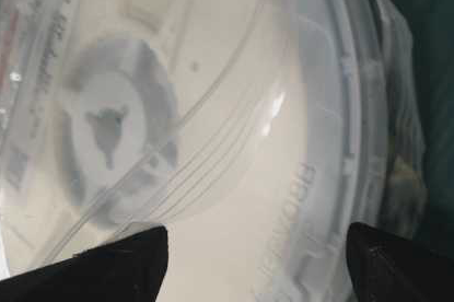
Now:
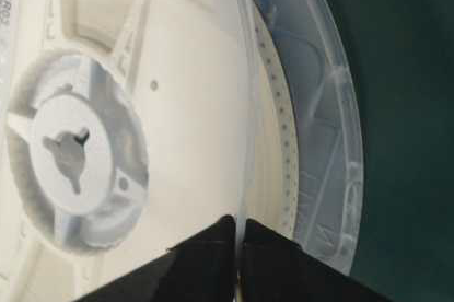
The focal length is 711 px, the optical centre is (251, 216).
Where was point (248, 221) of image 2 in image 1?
moved
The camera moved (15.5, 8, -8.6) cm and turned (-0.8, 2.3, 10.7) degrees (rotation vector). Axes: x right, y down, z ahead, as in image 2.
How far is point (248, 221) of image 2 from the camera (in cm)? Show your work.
Same point in image 1: it moved, so can't triangulate
Estimated depth ≈ 15.6 cm
